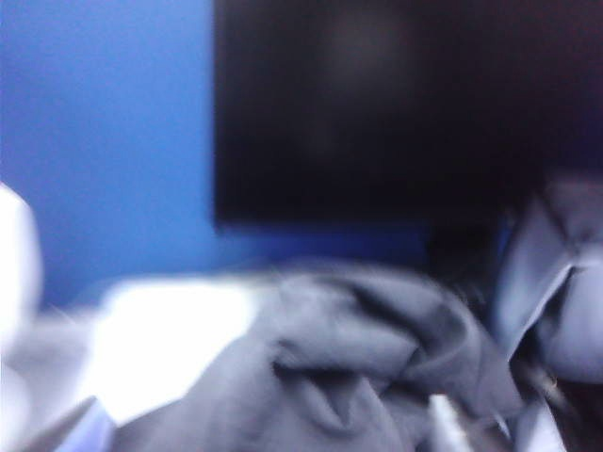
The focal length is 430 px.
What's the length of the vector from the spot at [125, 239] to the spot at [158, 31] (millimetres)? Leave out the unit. 236
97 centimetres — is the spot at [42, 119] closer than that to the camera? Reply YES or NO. YES
